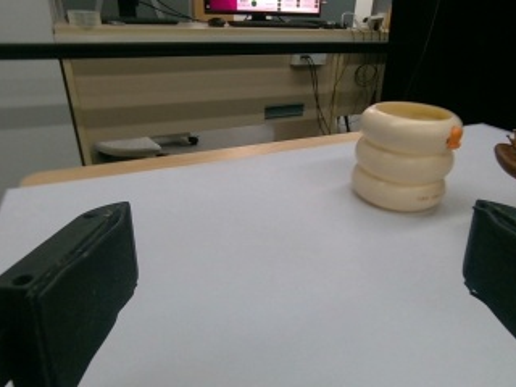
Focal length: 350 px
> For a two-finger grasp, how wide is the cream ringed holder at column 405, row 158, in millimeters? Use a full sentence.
Measured across, the cream ringed holder at column 405, row 158 comes to 98 mm.
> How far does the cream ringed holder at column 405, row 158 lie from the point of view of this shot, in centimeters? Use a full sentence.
The cream ringed holder at column 405, row 158 lies at roughly 34.5 cm from the camera.
